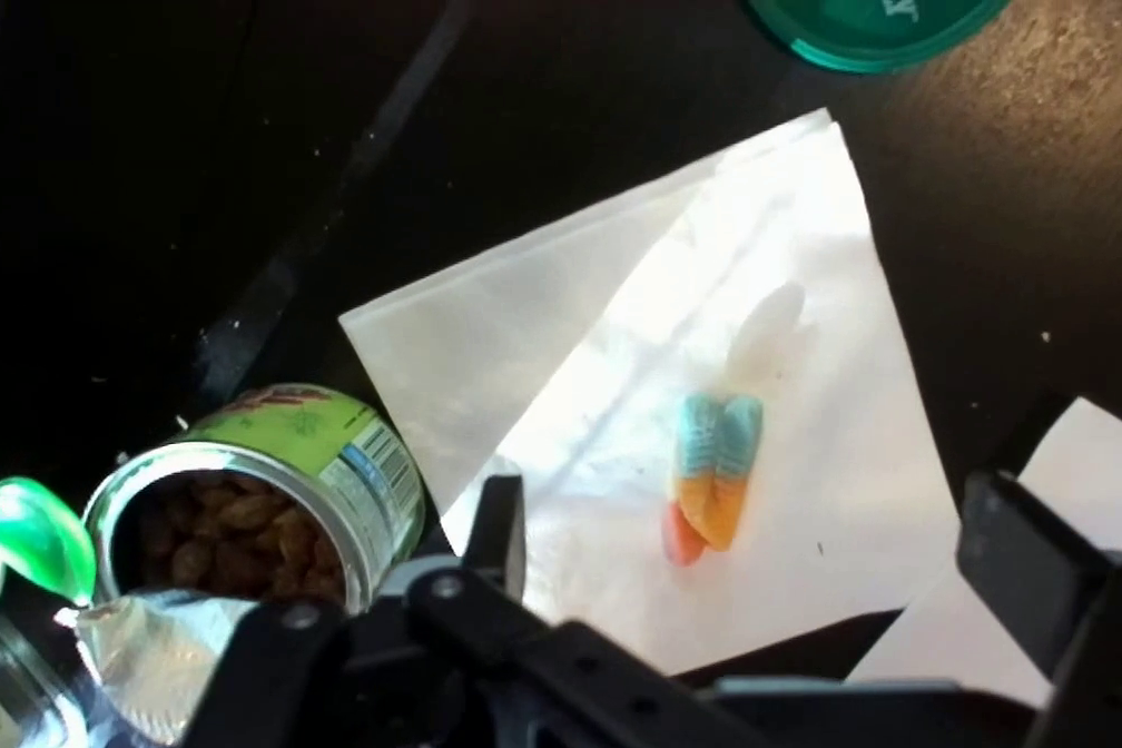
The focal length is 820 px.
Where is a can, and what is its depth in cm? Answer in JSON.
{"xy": [362, 468], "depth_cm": 25.2}
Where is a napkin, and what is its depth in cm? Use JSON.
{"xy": [835, 468], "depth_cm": 27.8}
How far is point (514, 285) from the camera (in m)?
0.266
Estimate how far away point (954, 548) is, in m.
0.284
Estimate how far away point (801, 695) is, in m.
0.096
